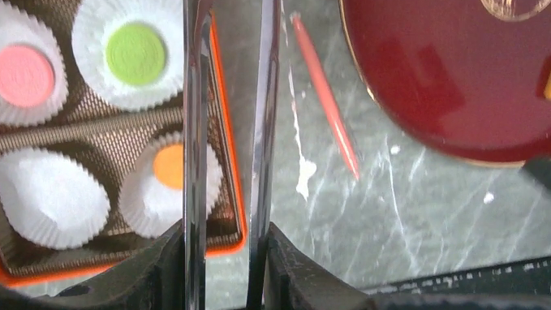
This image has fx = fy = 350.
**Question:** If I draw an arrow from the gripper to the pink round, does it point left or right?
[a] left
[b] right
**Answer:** a

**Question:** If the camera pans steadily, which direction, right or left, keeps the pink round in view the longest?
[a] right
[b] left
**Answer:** b

